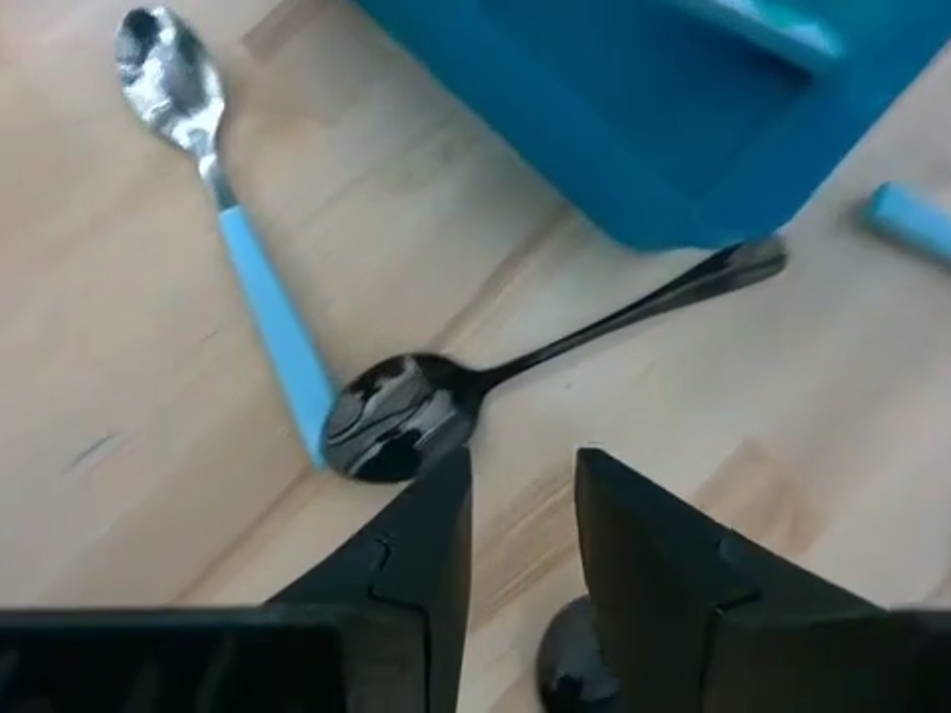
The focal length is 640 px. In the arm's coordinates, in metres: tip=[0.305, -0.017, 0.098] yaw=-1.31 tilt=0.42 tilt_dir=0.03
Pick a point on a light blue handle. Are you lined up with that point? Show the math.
Light blue handle: at (284, 333)
Where the gripper would land: (470, 439)
Error right in the picture ~ -0.059 m
Error up in the picture ~ 0.034 m
Picture right, in the arm's axes = (cos(yaw), sin(yaw)) = (cos(-1.31), sin(-1.31)) = (0.258, -0.966)
Picture up, in the arm's axes = (-sin(yaw), cos(yaw)) = (0.966, 0.258)
Move = error right * picture right + error up * picture up = -0.059 * (0.258, -0.966) + 0.034 * (0.966, 0.258) = (0.018, 0.066) m
New position = tip + move = (0.305, -0.017) + (0.018, 0.066) = (0.323, 0.049) m
Length of the move = sqrt(0.018**2 + 0.066**2) = 0.068 m
Lined up (within 0.02 m)? 0.068 >= 0.02, so no
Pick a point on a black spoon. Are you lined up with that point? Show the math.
Black spoon: at (403, 418)
Where the gripper would land: (470, 439)
Error right in the picture ~ -0.021 m
Error up in the picture ~ 0.008 m
Picture right, in the arm's axes = (cos(yaw), sin(yaw)) = (cos(-1.31), sin(-1.31)) = (0.258, -0.966)
Picture up, in the arm's axes = (-sin(yaw), cos(yaw)) = (0.966, 0.258)
Move = error right * picture right + error up * picture up = -0.021 * (0.258, -0.966) + 0.008 * (0.966, 0.258) = (0.002, 0.022) m
New position = tip + move = (0.305, -0.017) + (0.002, 0.022) = (0.307, 0.005) m
Length of the move = sqrt(0.002**2 + 0.022**2) = 0.022 m
Lined up (within 0.02 m)? 0.022 >= 0.02, so no
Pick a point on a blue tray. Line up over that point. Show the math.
Blue tray: at (684, 131)
Where the gripper would land: (470, 439)
Error right in the picture ~ 0.076 m
Error up in the picture ~ 0.106 m
Picture right, in the arm's axes = (cos(yaw), sin(yaw)) = (cos(-1.31), sin(-1.31)) = (0.258, -0.966)
Picture up, in the arm's axes = (-sin(yaw), cos(yaw)) = (0.966, 0.258)
Move = error right * picture right + error up * picture up = 0.076 * (0.258, -0.966) + 0.106 * (0.966, 0.258) = (0.122, -0.046) m
New position = tip + move = (0.305, -0.017) + (0.122, -0.046) = (0.427, -0.063) m
Length of the move = sqrt(0.122**2 + (-0.046)**2) = 0.130 m
Already lined up (within 0.02 m)? 0.130 >= 0.02, so no
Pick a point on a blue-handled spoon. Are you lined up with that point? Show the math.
Blue-handled spoon: at (173, 90)
Where the gripper would land: (470, 439)
Error right in the picture ~ -0.096 m
Error up in the picture ~ 0.113 m
Picture right, in the arm's axes = (cos(yaw), sin(yaw)) = (cos(-1.31), sin(-1.31)) = (0.258, -0.966)
Picture up, in the arm's axes = (-sin(yaw), cos(yaw)) = (0.966, 0.258)
Move = error right * picture right + error up * picture up = -0.096 * (0.258, -0.966) + 0.113 * (0.966, 0.258) = (0.084, 0.122) m
New position = tip + move = (0.305, -0.017) + (0.084, 0.122) = (0.389, 0.105) m
Length of the move = sqrt(0.084**2 + 0.122**2) = 0.148 m
Lined up (within 0.02 m)? 0.148 >= 0.02, so no
